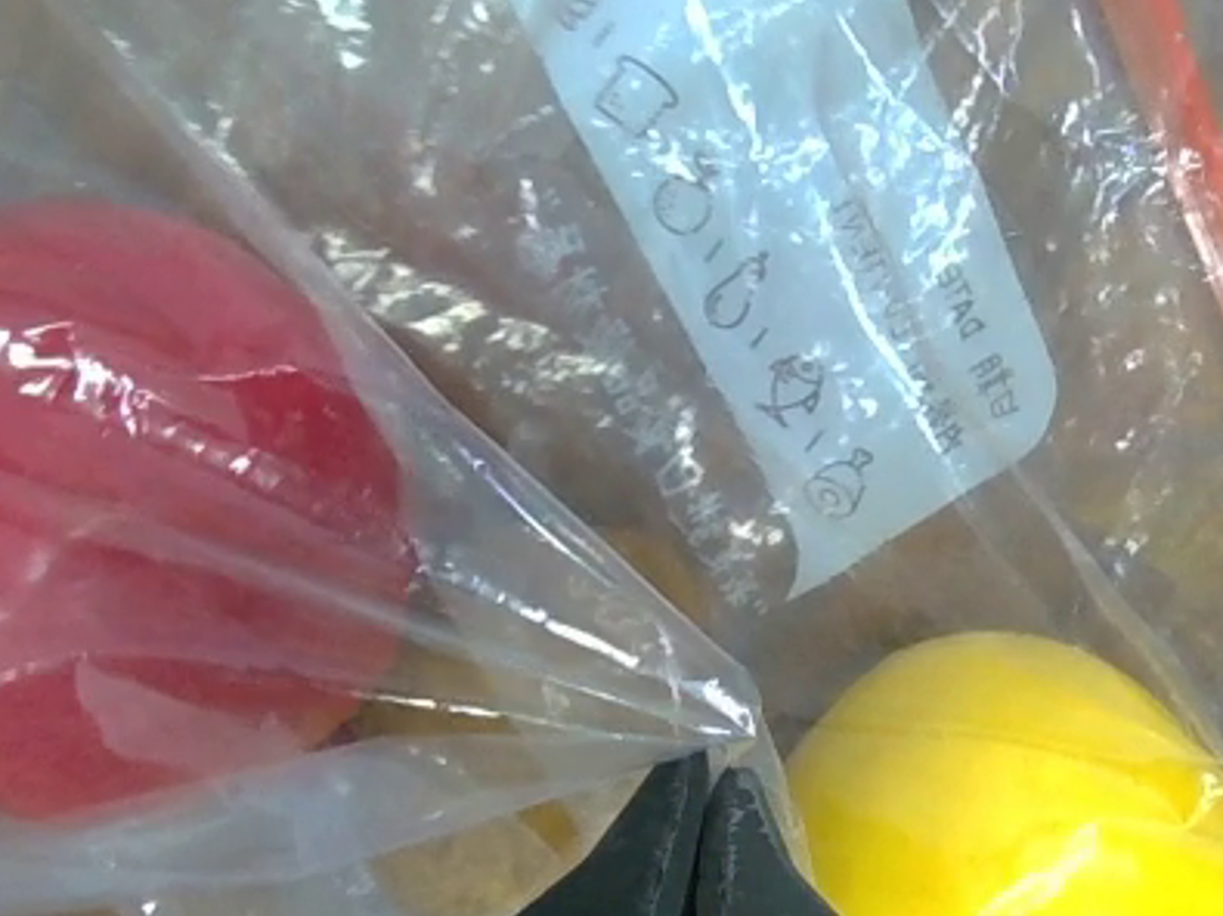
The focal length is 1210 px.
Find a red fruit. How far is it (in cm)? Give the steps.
Pixel: (91, 552)
Endpoints: (4, 214), (143, 789)
Span in pixels = sqrt((143 - 4)^2 + (789 - 214)^2) = 592 px
Physical span: about 7.6 cm
Depth = focal length * physical span / span in pixels = 1210 * 7.6 / 592 = 15.5 cm
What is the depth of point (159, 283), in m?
0.150
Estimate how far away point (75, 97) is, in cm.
16.8
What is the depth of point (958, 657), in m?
0.187
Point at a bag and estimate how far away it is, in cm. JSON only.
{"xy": [924, 227], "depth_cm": 19.0}
